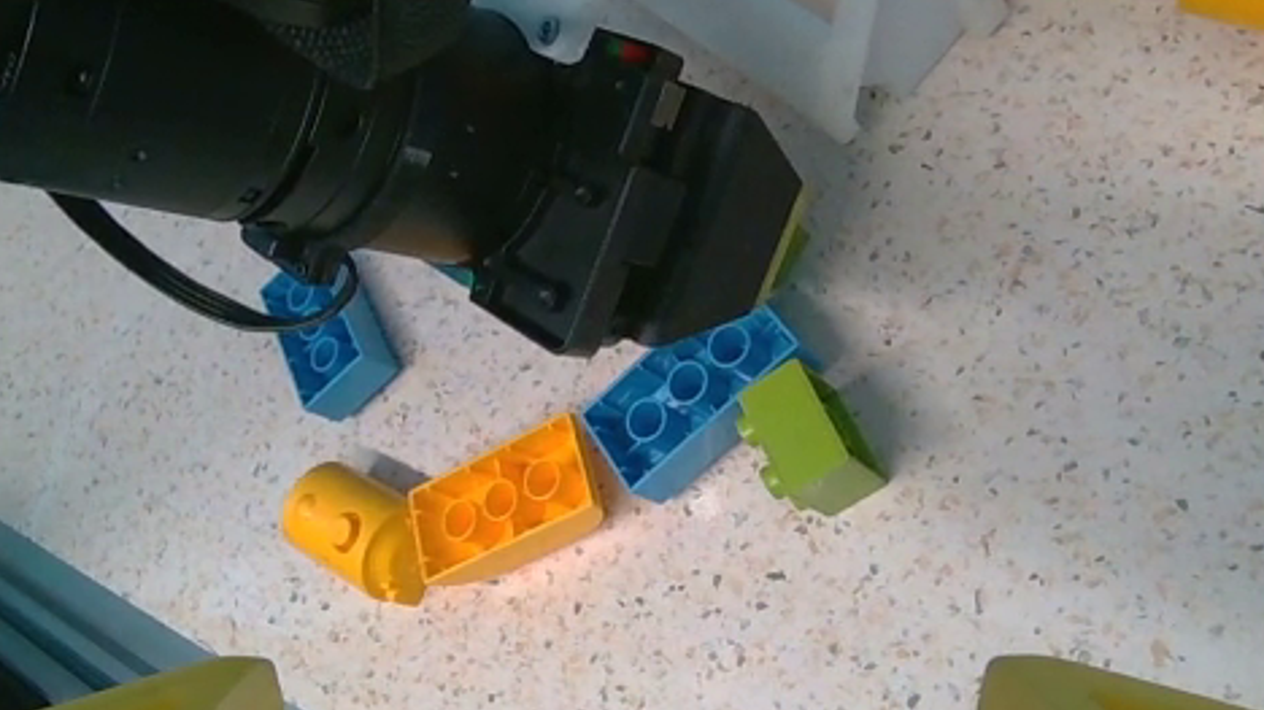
The orange-yellow cylinder located at 341,530 would end up on which side, right or left, if the picture were turned through 180°? Format: JSON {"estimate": "right"}
If the orange-yellow cylinder located at 341,530 started tipping sideways toward the blue lego located at 692,403, which side of the orange-yellow cylinder located at 341,530, left or right as the camera sees it, would need a brace? Format: JSON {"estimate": "right"}
